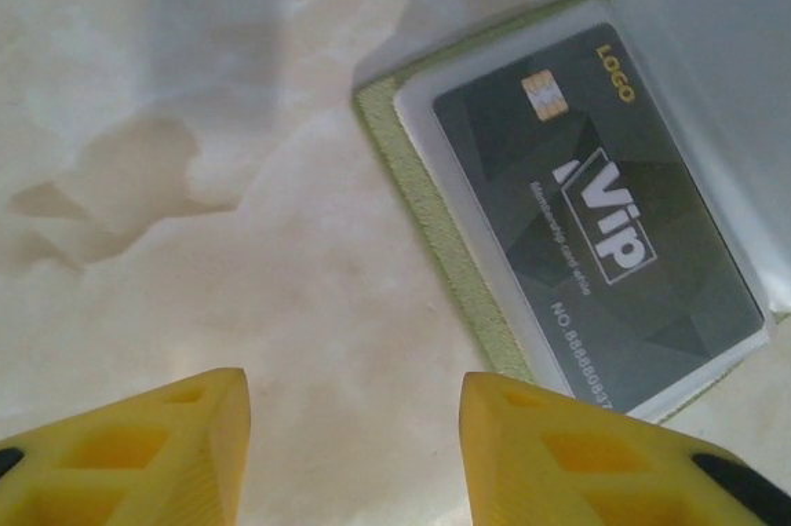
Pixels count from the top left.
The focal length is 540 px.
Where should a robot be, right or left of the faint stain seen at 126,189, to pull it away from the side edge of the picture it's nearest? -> right
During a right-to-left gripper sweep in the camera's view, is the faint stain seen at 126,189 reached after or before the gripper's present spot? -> after
